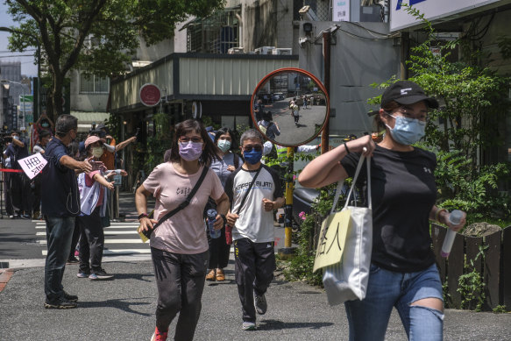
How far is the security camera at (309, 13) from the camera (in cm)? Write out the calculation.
Edges: (300, 17), (318, 17)
Real size ≈ 35.8 cm
Size in the image = 318 - 300 = 18 px
Focal length ≈ 760 px
Distance = focal length · real size / size in the image = 760 · 35.8 / 18 = 1511.6 cm
